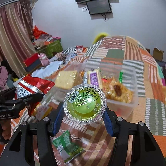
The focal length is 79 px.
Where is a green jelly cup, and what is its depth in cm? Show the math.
Pixel: (85, 103)
Endpoints: (63, 104), (106, 104)
Span in the image = 106 - 63 = 43 px
Actual span ≈ 5.7 cm
Depth = focal length × actual span / span in the image = 79 × 5.7 / 43 = 10.5 cm
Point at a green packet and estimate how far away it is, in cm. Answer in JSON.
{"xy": [66, 146], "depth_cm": 12.6}
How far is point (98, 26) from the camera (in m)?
1.159
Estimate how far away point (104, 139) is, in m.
0.144
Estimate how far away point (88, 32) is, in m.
1.325
